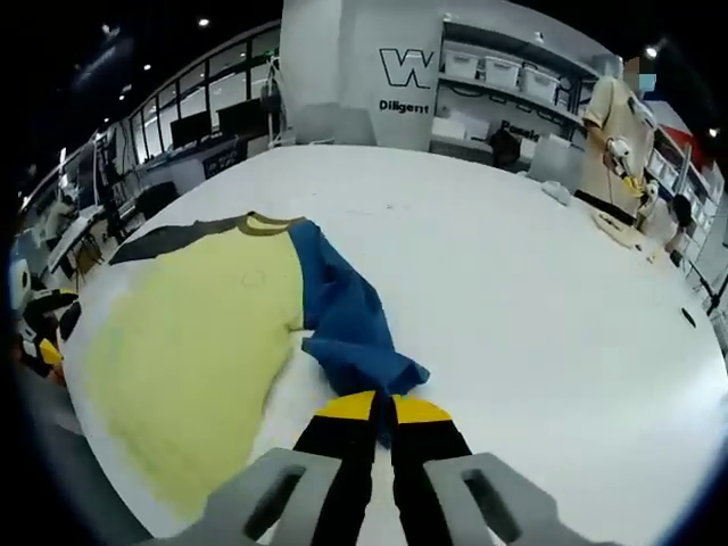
Could you tell me how far apart point <243, 171> and point <209, 192> really are in inches? 7.1
Camera distance of point <243, 171> in inches? 26.5
How far does point <337, 138> lie from the point of view of this shot in inches? 68.9
distance camera point <496, 123>
Give it in inches. 71.2
